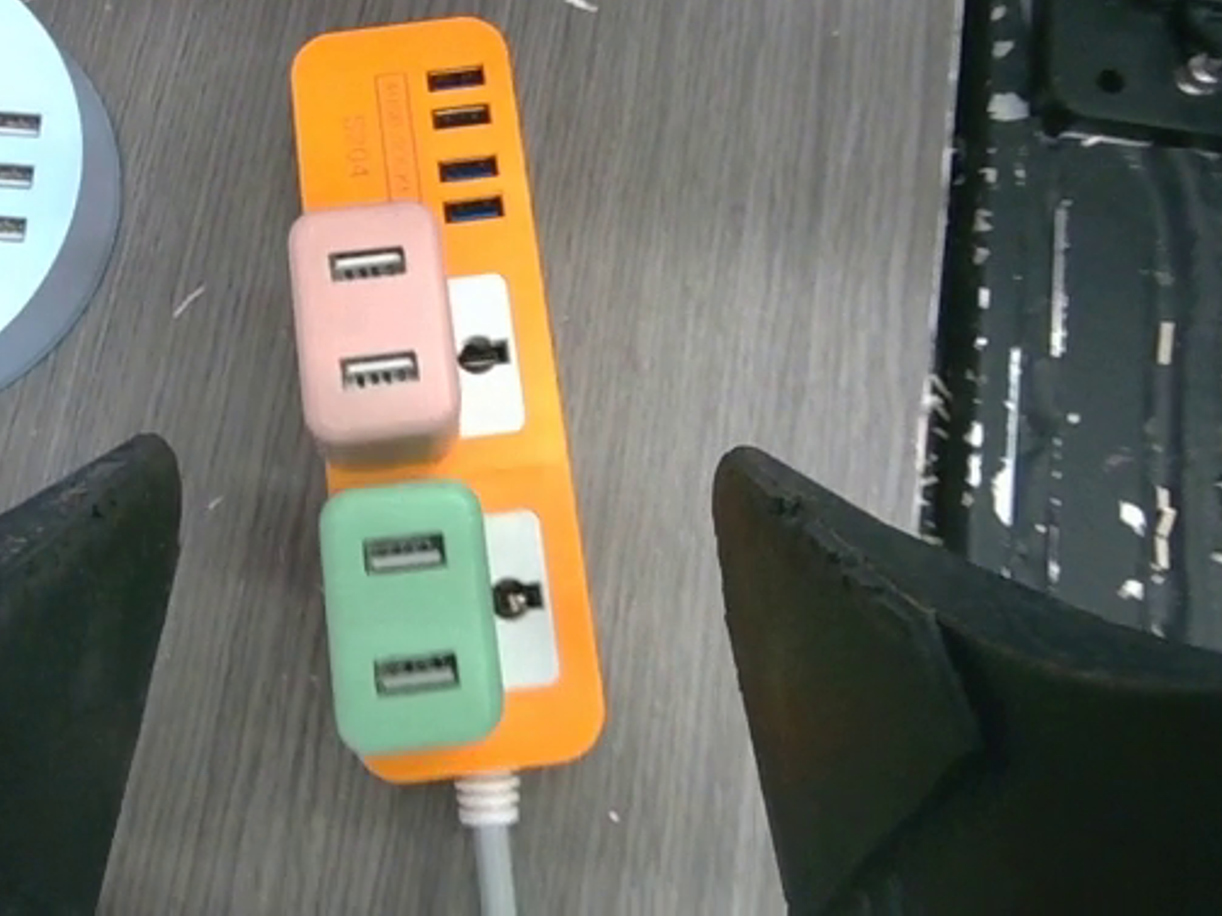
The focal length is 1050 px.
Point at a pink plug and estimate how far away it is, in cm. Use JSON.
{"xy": [372, 334], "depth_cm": 17.0}
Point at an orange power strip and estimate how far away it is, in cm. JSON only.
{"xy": [440, 115], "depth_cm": 23.1}
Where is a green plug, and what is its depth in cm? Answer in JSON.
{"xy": [411, 618], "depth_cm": 15.8}
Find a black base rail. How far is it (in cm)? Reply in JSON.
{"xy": [1181, 236], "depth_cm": 24.9}
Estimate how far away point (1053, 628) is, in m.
0.080
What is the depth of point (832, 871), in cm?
10.3
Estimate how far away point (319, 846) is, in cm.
22.2
